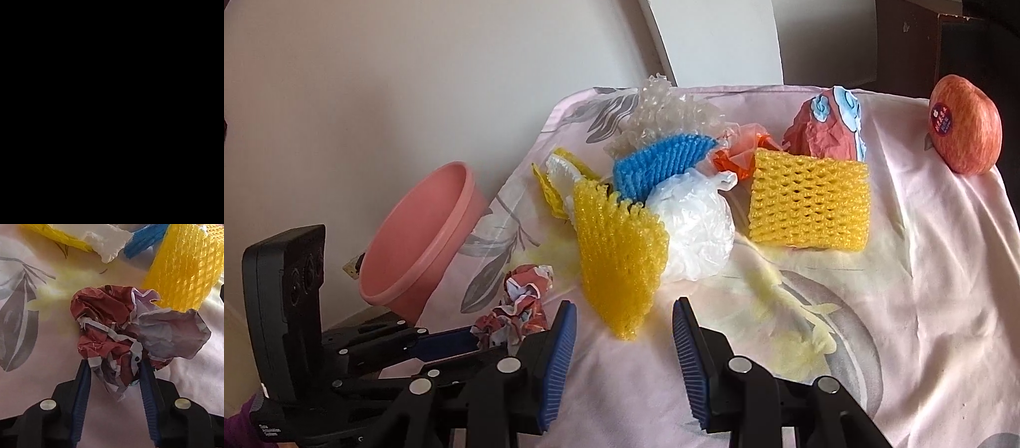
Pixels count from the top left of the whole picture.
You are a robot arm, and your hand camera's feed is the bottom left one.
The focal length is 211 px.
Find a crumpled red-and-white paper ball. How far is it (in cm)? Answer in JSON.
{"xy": [118, 327], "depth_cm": 12.9}
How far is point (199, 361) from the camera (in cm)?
16.4
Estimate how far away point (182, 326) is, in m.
0.122
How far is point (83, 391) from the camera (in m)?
0.091
